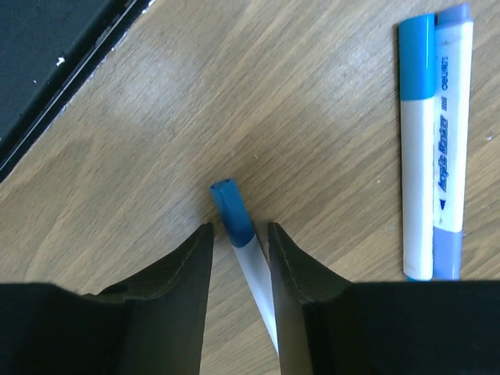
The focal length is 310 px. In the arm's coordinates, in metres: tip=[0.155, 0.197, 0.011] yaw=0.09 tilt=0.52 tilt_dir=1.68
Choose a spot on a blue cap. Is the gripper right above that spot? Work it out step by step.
Blue cap: at (233, 211)
Going straight down, the gripper lands at: (239, 229)
Error right in the image ≈ -0.002 m
Error up in the image ≈ 0.013 m
Image right, in the arm's axes = (cos(yaw), sin(yaw)) = (cos(0.09), sin(0.09)) = (0.996, 0.090)
Image up, in the arm's axes = (-sin(yaw), cos(yaw)) = (-0.090, 0.996)
Move = error right × image right + error up × image up = -0.002 × (0.996, 0.090) + 0.013 × (-0.090, 0.996) = (-0.003, 0.013) m
Goal = tip + move = (0.155, 0.197) + (-0.003, 0.013) = (0.152, 0.210) m
Length of the move = √((-0.003)² + 0.013²) = 0.013 m
Lined up (within 0.02 m)? 0.013 < 0.02, so yes
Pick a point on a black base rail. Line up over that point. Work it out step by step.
Black base rail: at (47, 55)
Going straight down, the gripper lands at: (239, 229)
Error right in the image ≈ -0.079 m
Error up in the image ≈ 0.080 m
Image right, in the arm's axes = (cos(yaw), sin(yaw)) = (cos(0.09), sin(0.09)) = (0.996, 0.090)
Image up, in the arm's axes = (-sin(yaw), cos(yaw)) = (-0.090, 0.996)
Move = error right × image right + error up × image up = -0.079 × (0.996, 0.090) + 0.080 × (-0.090, 0.996) = (-0.086, 0.073) m
Goal = tip + move = (0.155, 0.197) + (-0.086, 0.073) = (0.069, 0.270) m
Length of the move = √((-0.086)² + 0.073²) = 0.113 m
Lined up to begin with (within 0.02 m)? 0.113 ≥ 0.02, so no
